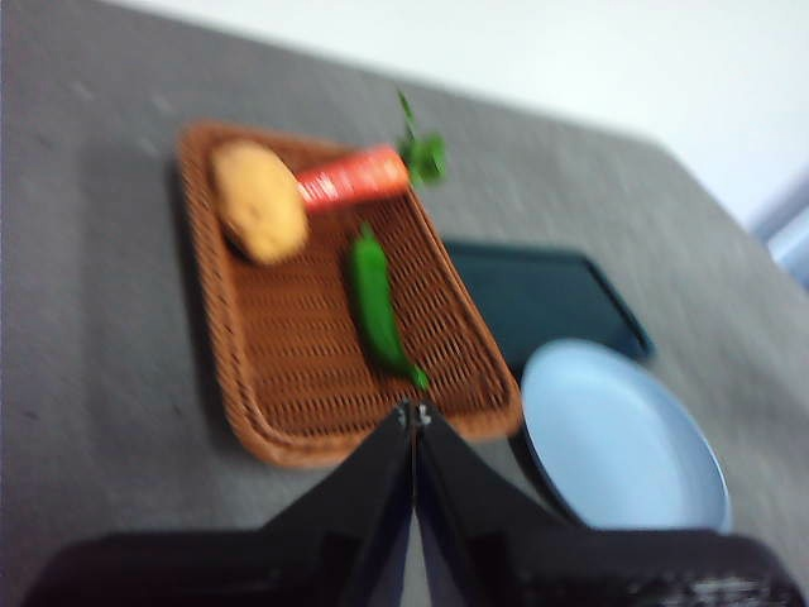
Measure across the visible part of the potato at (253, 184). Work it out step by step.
True span ≈ 9.1 cm
Opposite edges: (240, 141), (276, 262)
Apparent span = √((276 - 240)² + (262 - 141)²) = 126 px
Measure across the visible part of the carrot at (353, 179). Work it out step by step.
True span ≈ 3.7 cm
Opposite edges: (347, 157), (359, 201)
Apparent span = √((359 - 347)² + (201 - 157)²) = 46 px
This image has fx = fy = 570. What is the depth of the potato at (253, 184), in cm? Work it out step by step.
Depth = focal length × true span / apparent span = 570 × 9.1 / 126 = 41.2 cm
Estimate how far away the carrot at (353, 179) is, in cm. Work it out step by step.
Depth = focal length × true span / apparent span = 570 × 3.7 / 46 = 45.8 cm
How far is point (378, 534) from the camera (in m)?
0.08
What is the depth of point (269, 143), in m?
0.46
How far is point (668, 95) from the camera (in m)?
1.06
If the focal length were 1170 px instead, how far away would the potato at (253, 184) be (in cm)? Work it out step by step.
Depth = focal length × true span / apparent span = 1170 × 9.1 / 126 = 84.5 cm
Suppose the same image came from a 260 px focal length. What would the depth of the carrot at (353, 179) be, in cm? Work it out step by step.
Depth = focal length × true span / apparent span = 260 × 3.7 / 46 = 20.9 cm
